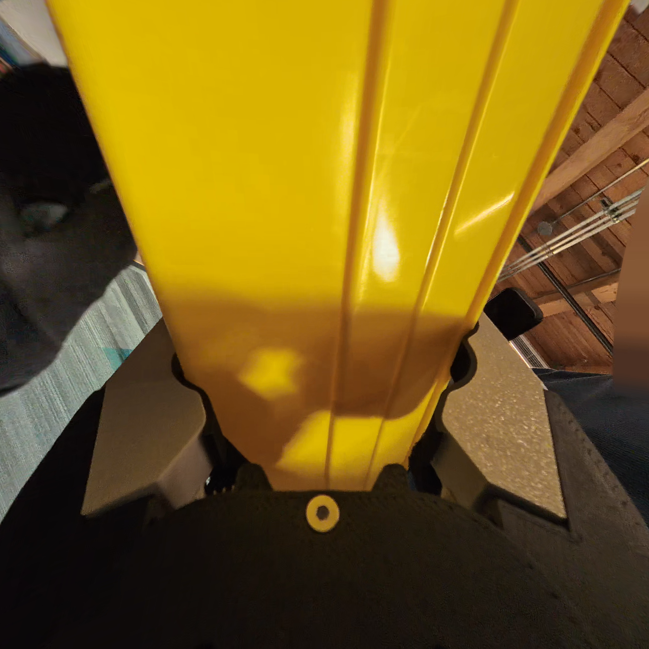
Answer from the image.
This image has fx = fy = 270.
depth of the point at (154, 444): 65 millimetres
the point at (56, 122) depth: 107 millimetres
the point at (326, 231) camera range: 67 millimetres
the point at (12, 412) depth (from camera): 1014 millimetres
